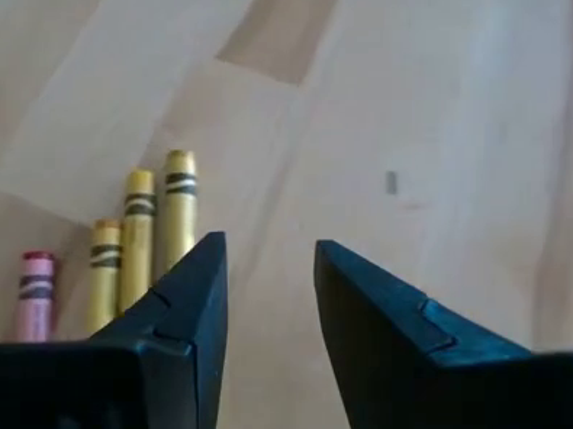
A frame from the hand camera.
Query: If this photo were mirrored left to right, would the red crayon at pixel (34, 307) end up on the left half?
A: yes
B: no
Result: B
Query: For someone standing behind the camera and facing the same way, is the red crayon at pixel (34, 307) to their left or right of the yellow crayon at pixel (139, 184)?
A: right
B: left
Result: B
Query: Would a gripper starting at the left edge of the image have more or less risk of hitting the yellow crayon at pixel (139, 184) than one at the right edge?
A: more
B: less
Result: A
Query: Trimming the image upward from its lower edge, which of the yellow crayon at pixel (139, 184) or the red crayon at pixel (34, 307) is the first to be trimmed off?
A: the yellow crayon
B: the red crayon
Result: B
